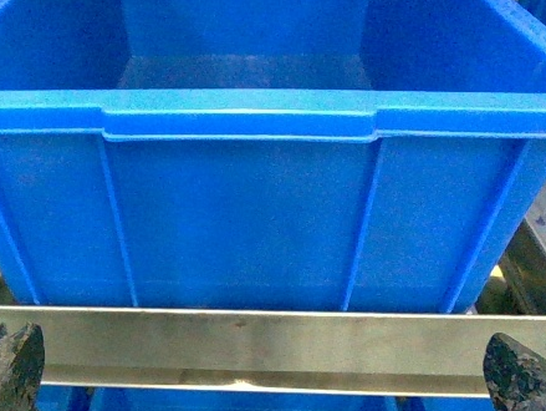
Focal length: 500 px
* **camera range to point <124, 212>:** 10.3 in
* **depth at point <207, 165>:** 9.5 in
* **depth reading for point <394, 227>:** 10.9 in
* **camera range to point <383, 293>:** 12.4 in
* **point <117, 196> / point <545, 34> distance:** 9.8 in
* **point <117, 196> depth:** 10.0 in
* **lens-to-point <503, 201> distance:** 10.3 in
